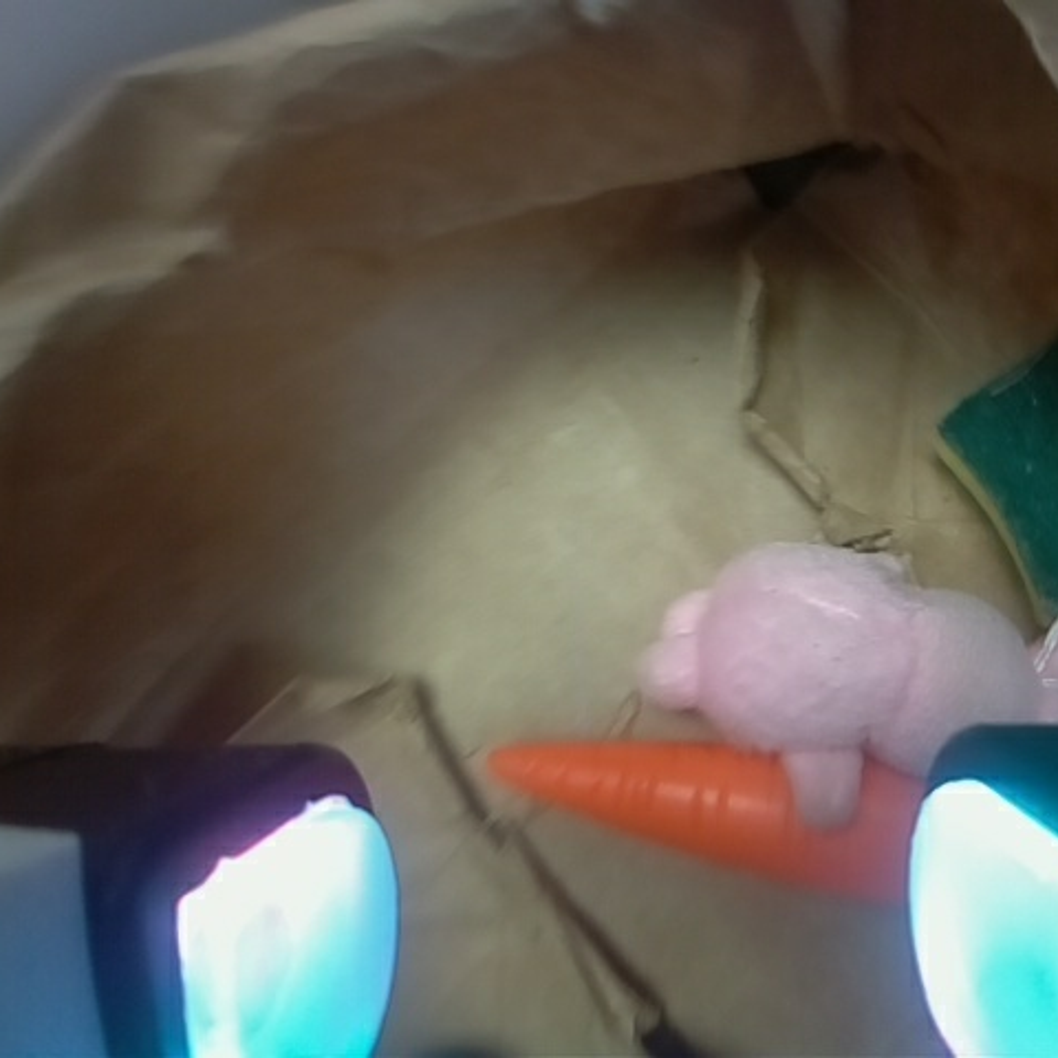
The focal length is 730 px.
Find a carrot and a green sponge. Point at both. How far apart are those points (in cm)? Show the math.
Carrot: pixel (715, 803), depth ≈ 14.8 cm
Green sponge: pixel (1048, 446), depth ≈ 14.3 cm
Offset in the image plane ≈ 9.9 cm
Depth offset = 14.8 - 14.3 = 0.5 cm
Distance = sqrt(offset in the image plane^2 + depth offset^2) = sqrt(9.9^2 + 0.5^2) = 9.9 cm
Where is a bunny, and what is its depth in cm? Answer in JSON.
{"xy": [812, 651], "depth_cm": 13.1}
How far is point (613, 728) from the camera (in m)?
0.166
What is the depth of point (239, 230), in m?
0.107
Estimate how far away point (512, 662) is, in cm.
17.0
